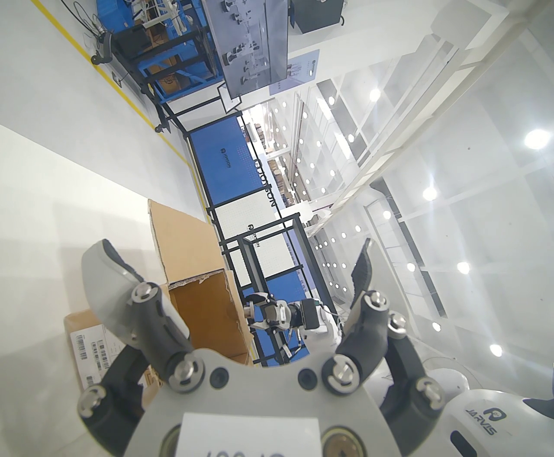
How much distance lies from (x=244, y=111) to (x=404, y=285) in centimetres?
550.8

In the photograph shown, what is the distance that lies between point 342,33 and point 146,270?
14.054 ft

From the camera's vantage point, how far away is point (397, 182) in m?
4.926

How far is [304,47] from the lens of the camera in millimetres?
3007

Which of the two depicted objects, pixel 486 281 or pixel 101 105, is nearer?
pixel 101 105

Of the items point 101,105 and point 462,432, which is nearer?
point 462,432

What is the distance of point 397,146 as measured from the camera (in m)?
4.438

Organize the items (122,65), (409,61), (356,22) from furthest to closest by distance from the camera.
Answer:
(409,61)
(356,22)
(122,65)

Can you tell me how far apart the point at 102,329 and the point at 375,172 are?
6.011m

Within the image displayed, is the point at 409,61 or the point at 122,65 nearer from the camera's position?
the point at 122,65

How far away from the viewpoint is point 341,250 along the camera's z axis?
6104 mm

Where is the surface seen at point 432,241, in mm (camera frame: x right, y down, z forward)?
(3772, 197, 4511)

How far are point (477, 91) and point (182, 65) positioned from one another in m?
5.999

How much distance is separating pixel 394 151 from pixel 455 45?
80.84 inches

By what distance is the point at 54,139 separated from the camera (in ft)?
3.515

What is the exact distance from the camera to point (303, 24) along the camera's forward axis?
2.832m

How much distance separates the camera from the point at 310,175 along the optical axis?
219.88 inches

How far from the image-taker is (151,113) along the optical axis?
8.638 ft

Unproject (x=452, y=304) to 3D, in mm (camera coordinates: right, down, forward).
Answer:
(4237, 1626, 4444)

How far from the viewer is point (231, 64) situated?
89.59 inches

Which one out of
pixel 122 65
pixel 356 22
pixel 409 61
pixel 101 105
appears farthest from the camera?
pixel 409 61

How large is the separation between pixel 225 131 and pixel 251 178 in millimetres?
1037

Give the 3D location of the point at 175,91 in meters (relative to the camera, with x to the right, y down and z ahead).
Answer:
(-1.327, -2.103, 2.990)
